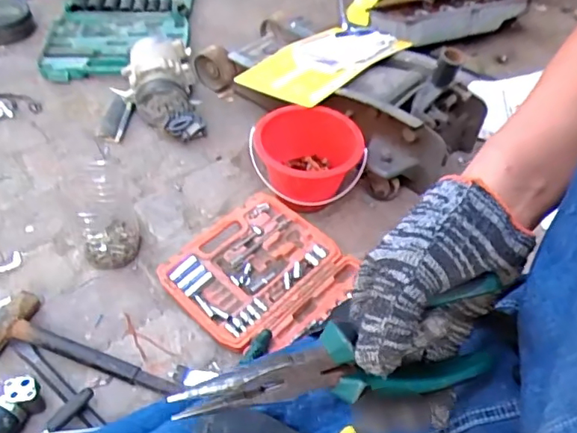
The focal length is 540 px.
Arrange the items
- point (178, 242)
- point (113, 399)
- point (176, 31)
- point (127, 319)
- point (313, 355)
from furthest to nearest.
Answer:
point (176, 31), point (178, 242), point (127, 319), point (113, 399), point (313, 355)

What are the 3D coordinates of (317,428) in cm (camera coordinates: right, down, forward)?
(2.0, 15.1, 38.0)

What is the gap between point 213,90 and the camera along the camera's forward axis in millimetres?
1122

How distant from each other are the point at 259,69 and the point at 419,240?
2.617 feet

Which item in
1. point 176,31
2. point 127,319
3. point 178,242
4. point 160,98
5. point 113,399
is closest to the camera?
point 113,399

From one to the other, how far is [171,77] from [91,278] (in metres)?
0.412

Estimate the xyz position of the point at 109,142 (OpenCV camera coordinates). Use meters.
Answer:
(-0.335, -0.139, 1.005)

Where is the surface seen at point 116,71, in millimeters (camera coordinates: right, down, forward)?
(-365, -308, 1137)

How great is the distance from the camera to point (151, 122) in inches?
40.22

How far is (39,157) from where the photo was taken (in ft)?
3.224

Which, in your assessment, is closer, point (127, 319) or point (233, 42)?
point (127, 319)

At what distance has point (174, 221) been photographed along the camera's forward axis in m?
0.915

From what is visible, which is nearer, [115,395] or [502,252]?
[502,252]

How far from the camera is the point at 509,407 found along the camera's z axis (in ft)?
1.062

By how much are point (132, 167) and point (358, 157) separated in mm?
413

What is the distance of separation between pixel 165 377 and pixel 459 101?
70.7 cm

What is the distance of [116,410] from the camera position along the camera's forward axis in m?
0.705

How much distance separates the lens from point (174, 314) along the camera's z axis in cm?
79.2

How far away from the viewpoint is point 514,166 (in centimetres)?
31.0

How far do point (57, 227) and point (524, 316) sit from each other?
779 millimetres

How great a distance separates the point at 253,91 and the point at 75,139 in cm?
35.2

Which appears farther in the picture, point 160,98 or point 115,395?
point 160,98

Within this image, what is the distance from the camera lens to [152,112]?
1010mm
